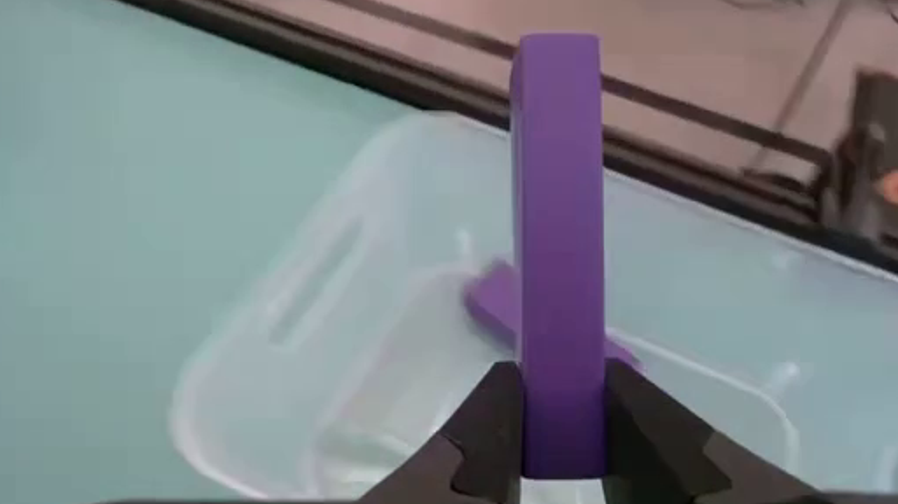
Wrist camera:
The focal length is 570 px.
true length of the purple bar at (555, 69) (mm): 78
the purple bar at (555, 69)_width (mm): 15
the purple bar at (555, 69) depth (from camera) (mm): 103
